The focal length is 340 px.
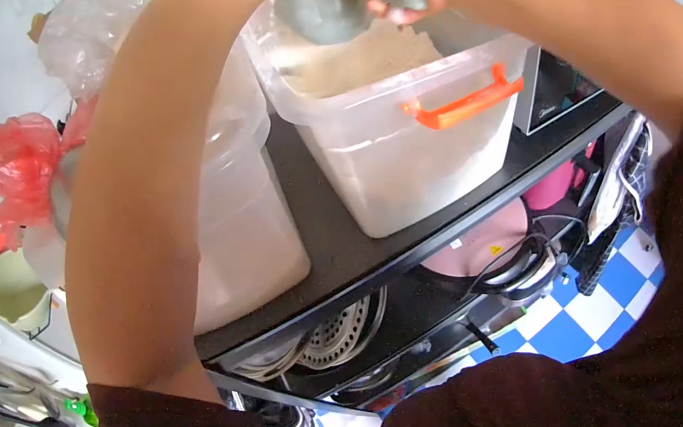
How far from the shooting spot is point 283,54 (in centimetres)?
54.7

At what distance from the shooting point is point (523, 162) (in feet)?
1.331

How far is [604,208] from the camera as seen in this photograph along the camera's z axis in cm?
65.4

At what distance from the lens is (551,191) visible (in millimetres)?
672

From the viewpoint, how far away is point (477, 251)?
628 mm

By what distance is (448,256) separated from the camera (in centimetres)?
63.9

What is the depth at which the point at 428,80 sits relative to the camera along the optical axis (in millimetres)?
221
